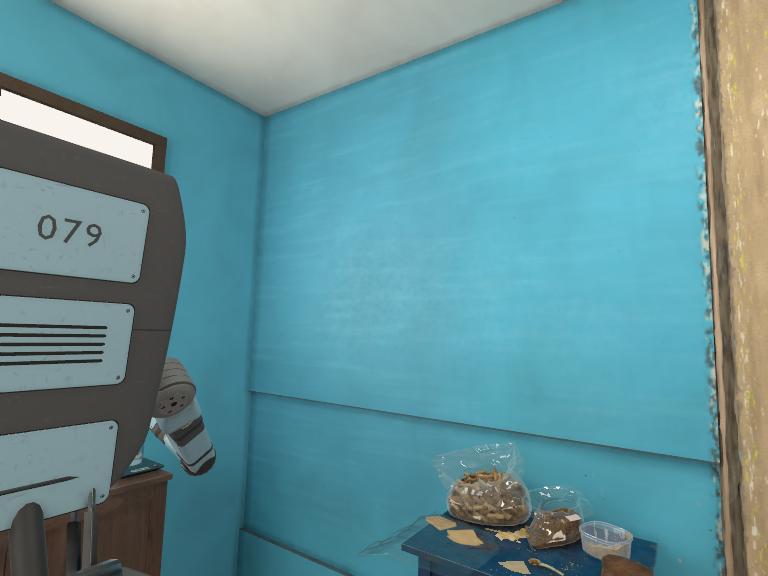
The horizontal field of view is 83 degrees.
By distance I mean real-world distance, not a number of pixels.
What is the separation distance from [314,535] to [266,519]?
341mm

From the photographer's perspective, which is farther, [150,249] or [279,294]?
[279,294]

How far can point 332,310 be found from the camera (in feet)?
6.923

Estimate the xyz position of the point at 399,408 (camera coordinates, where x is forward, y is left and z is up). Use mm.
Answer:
(1840, -66, -515)

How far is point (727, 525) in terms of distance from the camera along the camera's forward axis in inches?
47.41

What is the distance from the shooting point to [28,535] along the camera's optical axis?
0.689 m

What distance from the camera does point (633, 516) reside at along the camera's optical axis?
4.417 ft

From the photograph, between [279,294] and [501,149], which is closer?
[501,149]

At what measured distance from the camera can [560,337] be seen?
1.503m

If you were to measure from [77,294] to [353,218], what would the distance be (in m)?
1.441

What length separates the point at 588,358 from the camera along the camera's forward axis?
1.446 metres

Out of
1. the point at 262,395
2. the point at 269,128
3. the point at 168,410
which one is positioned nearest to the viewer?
the point at 168,410

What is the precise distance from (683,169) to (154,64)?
7.324 feet

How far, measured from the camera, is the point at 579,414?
4.738ft

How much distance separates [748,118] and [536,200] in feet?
2.065

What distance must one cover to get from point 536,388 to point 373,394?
717 mm

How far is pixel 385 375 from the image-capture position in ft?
6.224

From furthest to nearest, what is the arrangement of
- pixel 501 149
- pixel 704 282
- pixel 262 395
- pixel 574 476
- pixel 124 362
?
pixel 262 395
pixel 501 149
pixel 574 476
pixel 704 282
pixel 124 362

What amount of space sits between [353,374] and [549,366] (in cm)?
87.9

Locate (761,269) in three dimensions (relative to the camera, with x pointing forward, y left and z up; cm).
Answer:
(121.3, -106.3, 5.2)

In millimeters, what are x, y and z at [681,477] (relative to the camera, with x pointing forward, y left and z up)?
(1289, -890, -567)

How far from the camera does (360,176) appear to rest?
2.097m

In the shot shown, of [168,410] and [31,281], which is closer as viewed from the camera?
[31,281]
